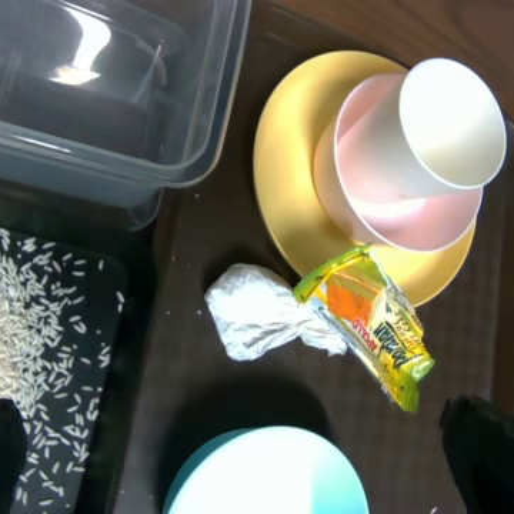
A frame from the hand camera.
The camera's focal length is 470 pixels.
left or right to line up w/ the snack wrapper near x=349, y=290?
right

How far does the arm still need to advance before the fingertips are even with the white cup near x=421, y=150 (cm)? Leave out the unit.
18.8

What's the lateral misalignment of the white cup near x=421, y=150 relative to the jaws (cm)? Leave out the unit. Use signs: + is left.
-10.7

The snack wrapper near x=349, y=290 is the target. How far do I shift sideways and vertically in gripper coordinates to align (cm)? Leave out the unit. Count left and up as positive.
[-7.0, -6.6]

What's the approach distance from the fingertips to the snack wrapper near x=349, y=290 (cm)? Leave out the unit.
16.8

